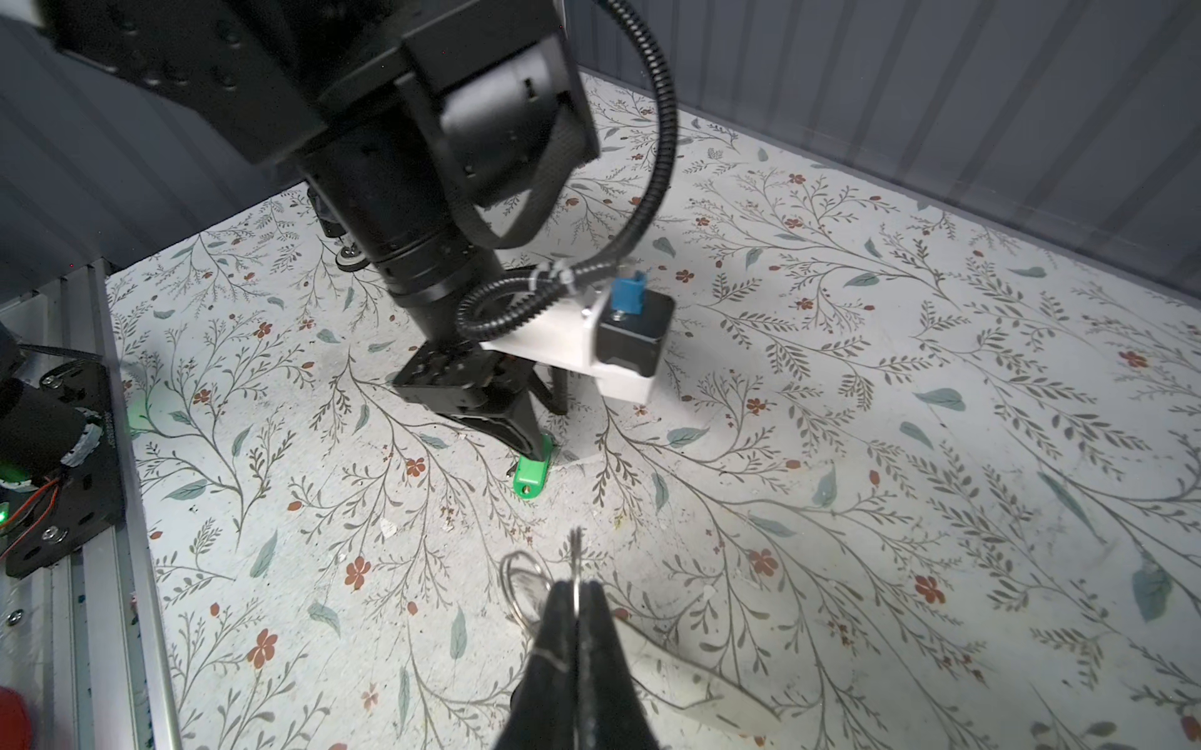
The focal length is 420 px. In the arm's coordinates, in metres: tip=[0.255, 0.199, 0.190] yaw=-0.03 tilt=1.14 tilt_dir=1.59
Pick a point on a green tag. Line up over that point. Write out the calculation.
Green tag: pixel (532, 470)
Spot straight below the gripper: (574, 605)
Error right in the picture: about -0.047 m
Error up in the picture: about 0.116 m
Picture right, in the arm's axes = (cos(yaw), sin(yaw)) = (cos(-0.03), sin(-0.03)) = (1.000, -0.030)
Picture up, in the arm's axes = (-sin(yaw), cos(yaw)) = (0.030, 1.000)
Move = error right * picture right + error up * picture up = -0.047 * (1.000, -0.030) + 0.116 * (0.030, 1.000) = (-0.044, 0.117) m
New position = tip + move = (0.255, 0.199) + (-0.044, 0.117) = (0.211, 0.316) m
Distance to move = sqrt((-0.044)^2 + 0.117^2) = 0.125 m
Lined up already (within 0.02 m)? 0.125 >= 0.02, so no
